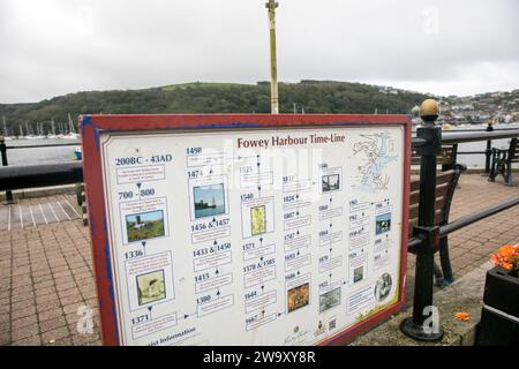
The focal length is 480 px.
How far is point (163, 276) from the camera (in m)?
1.603
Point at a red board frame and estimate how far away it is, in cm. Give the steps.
Pixel: (211, 123)
Opposite edges: (87, 195), (410, 174)
Apparent size = sqrt((410 - 87)**2 + (195 - 174)**2) = 324 px
Actual size ~ 101.1 cm
Depth = focal length * actual size / apparent size = 480 * 101.1 / 324 = 149.8 cm
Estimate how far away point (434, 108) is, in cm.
229.4
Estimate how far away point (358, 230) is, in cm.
210.5
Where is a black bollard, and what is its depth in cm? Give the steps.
Pixel: (426, 232)
Opposite edges: (421, 338), (430, 100)
Apparent size = sqrt((430 - 421)**2 + (338 - 100)**2) = 238 px
Actual size ~ 118.9 cm
Depth = focal length * actual size / apparent size = 480 * 118.9 / 238 = 239.8 cm
